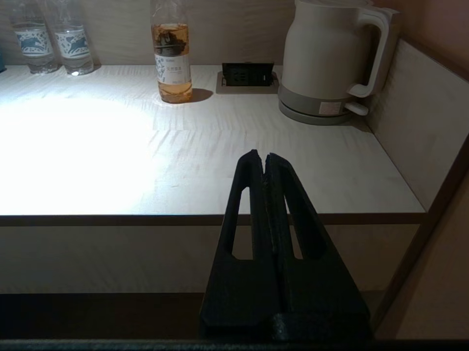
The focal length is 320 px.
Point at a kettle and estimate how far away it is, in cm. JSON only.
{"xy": [330, 35], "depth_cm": 47.0}
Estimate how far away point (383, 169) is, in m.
0.46
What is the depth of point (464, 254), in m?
0.36
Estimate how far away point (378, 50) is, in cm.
44.8
